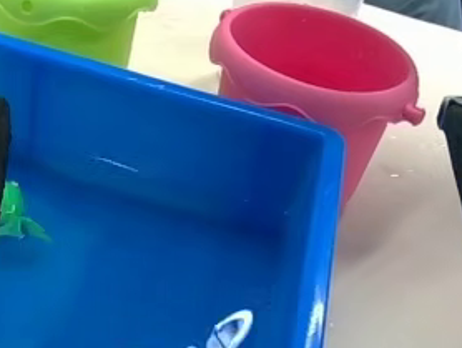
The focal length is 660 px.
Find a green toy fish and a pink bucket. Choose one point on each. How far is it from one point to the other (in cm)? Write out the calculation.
Green toy fish: at (15, 225), depth: about 31.0 cm
Pink bucket: at (314, 64), depth: about 39.0 cm
Difference across the image: about 17.9 cm
Depth difference = 39.0 - 31.0 = 8.0 cm
Total distance = sqrt(difference across the image^2 + depth difference^2) = sqrt(17.9^2 + 8.0^2) = 19.6 cm
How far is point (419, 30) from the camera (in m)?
0.62
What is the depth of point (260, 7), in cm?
37.7
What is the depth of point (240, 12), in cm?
37.2
